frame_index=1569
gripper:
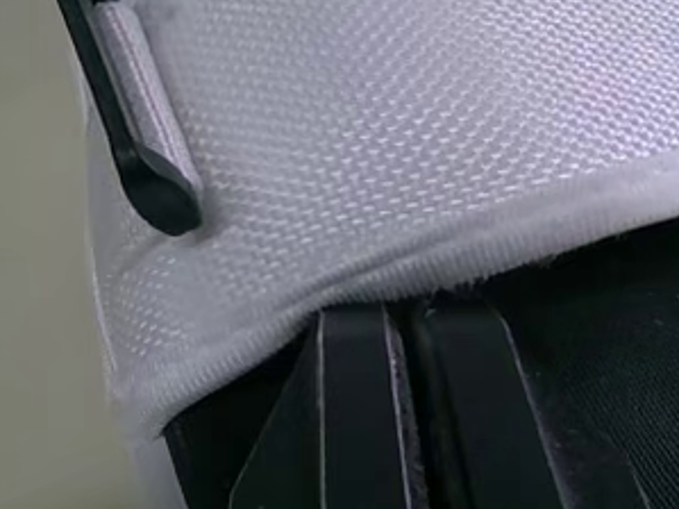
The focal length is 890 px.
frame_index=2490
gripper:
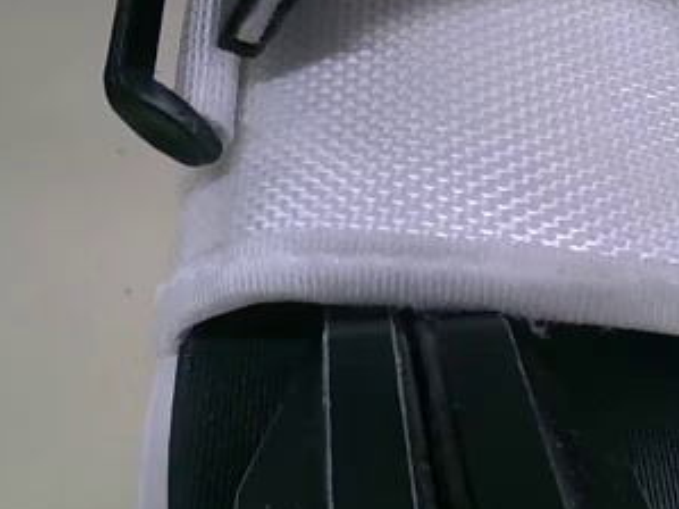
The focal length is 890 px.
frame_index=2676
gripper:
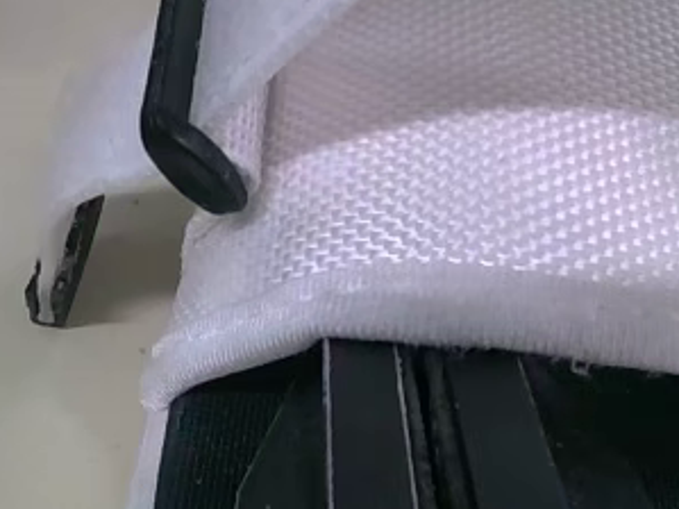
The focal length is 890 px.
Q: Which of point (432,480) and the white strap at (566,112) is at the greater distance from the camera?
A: white strap at (566,112)
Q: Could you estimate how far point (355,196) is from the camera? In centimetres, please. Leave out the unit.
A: 8.2
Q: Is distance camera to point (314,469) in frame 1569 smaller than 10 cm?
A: Yes
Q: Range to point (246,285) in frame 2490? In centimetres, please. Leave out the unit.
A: 8.7
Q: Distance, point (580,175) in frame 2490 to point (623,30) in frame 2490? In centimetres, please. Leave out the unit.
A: 2.3
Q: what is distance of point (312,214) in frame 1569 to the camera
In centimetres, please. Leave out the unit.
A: 9.1
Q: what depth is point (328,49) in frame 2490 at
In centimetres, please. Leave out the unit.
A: 9.9
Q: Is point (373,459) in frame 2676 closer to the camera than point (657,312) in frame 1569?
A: Yes
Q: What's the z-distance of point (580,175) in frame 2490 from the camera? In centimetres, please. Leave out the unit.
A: 9.2
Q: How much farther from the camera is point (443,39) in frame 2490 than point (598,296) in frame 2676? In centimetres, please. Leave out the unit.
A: 2.5
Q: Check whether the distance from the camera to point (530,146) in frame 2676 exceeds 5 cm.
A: Yes
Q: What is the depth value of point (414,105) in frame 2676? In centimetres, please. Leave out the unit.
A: 8.7
